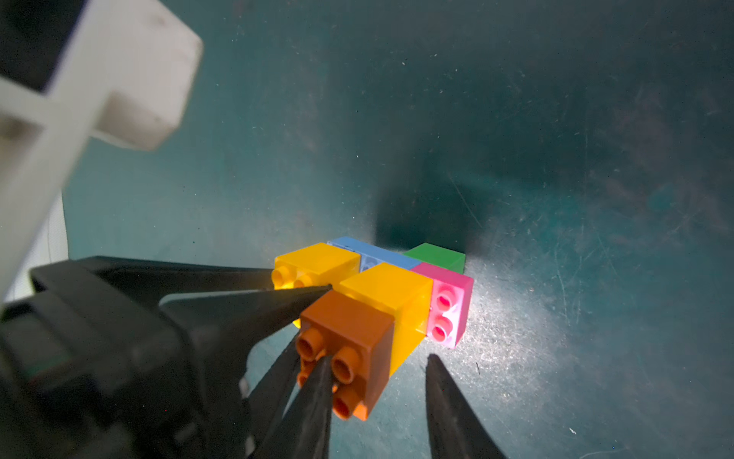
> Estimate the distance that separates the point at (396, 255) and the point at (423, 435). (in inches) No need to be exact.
7in
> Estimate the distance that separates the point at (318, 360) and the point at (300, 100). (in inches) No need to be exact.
8in
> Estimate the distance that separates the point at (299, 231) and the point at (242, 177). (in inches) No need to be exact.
3in
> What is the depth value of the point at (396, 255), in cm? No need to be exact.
16cm
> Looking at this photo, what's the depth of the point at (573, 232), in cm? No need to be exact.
16cm
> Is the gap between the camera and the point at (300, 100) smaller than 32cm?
yes
